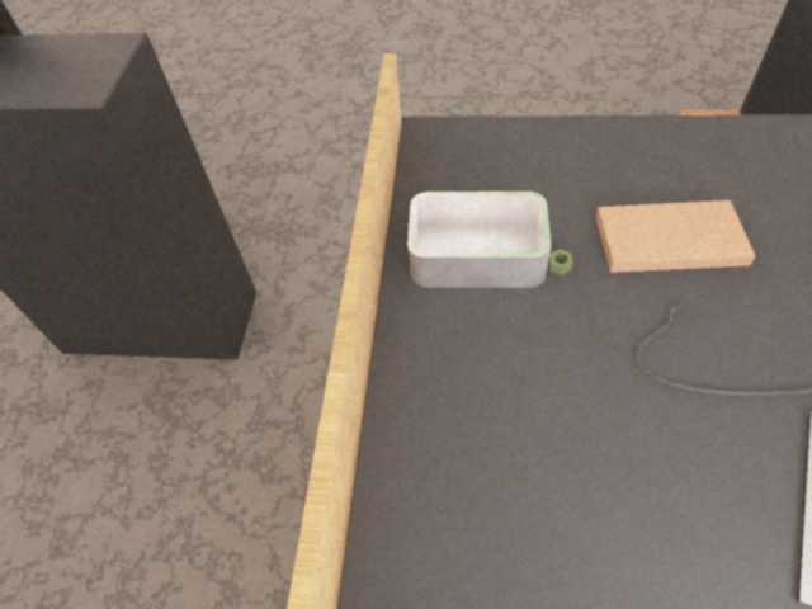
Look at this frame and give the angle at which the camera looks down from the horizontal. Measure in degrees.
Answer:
53
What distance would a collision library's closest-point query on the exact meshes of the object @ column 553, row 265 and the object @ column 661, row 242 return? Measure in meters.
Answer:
0.06
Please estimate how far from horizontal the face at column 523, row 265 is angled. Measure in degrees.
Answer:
90
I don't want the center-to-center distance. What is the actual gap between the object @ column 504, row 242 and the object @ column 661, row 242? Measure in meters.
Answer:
0.09
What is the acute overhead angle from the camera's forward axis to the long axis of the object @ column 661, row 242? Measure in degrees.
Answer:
86
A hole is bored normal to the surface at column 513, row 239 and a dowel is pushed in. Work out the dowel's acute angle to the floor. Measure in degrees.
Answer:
90
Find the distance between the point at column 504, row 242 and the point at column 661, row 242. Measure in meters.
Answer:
0.23
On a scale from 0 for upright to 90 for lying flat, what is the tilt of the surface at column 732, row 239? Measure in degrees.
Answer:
90
